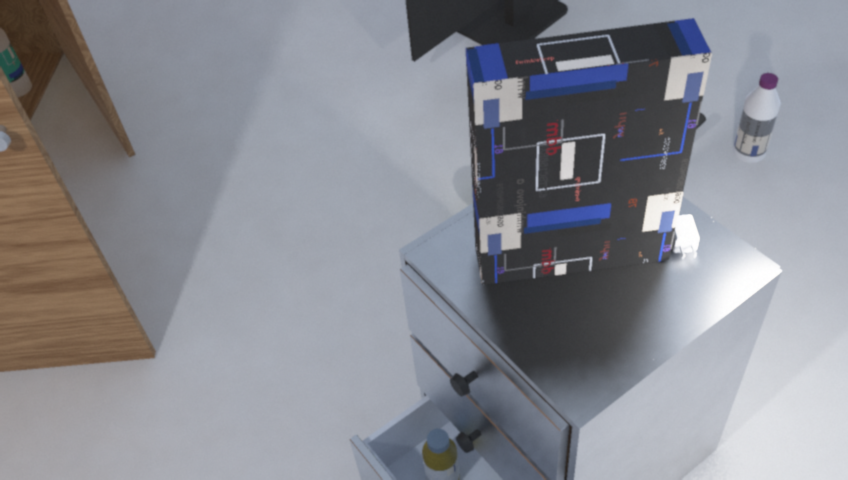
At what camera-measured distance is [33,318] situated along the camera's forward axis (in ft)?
4.550

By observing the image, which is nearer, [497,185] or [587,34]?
[587,34]

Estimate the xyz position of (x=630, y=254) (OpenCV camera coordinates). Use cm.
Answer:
(22.8, 1.6, 99.9)

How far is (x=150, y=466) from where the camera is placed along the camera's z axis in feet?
4.474

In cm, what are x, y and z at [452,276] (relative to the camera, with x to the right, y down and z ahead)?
(3.2, 4.1, 102.4)

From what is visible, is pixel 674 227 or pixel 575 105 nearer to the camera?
pixel 575 105

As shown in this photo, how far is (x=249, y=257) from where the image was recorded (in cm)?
161.6

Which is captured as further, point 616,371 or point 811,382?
point 811,382

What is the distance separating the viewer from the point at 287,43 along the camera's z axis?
2.012 meters

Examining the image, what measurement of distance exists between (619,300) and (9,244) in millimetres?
835

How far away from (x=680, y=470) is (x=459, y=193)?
25.81 inches

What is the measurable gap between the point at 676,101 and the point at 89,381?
1.067 metres

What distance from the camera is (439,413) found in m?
1.322

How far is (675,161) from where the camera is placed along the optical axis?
0.894m

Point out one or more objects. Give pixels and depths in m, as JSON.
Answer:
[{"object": "bottle", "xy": [440, 456], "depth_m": 1.218}]

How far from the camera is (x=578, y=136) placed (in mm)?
854

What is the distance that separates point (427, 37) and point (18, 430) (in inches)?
40.57

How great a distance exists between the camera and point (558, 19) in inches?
78.29
